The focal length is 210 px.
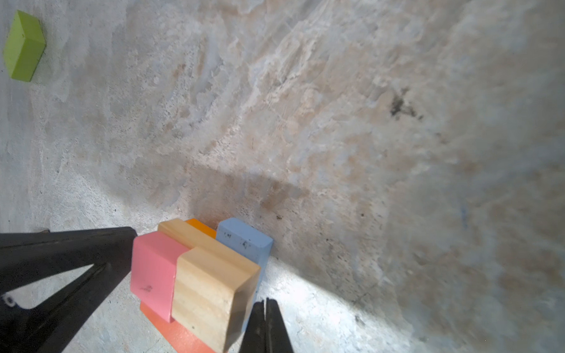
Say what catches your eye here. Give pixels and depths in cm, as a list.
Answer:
- orange blocks [182,338]: 10.5 cm

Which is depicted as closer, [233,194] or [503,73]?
[503,73]

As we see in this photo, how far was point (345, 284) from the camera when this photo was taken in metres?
0.102

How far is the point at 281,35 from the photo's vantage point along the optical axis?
0.110 meters

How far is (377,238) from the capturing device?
3.79 inches

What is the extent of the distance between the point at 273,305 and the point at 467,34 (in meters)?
0.117

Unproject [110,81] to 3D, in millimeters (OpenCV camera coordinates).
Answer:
(-140, -72, 166)

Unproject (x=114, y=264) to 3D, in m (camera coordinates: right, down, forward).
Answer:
(-0.082, 0.040, 0.094)

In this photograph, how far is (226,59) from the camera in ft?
0.402

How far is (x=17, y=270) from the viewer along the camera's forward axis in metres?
0.067

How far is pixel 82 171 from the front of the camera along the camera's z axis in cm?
19.3

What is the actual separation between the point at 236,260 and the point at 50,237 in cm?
8.0

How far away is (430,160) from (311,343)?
10.1 centimetres

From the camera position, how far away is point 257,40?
4.51 inches

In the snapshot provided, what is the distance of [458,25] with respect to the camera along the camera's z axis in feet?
0.278

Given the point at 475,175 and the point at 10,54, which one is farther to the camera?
the point at 10,54

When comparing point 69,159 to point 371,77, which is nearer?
point 371,77

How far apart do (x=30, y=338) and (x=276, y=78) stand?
156 mm
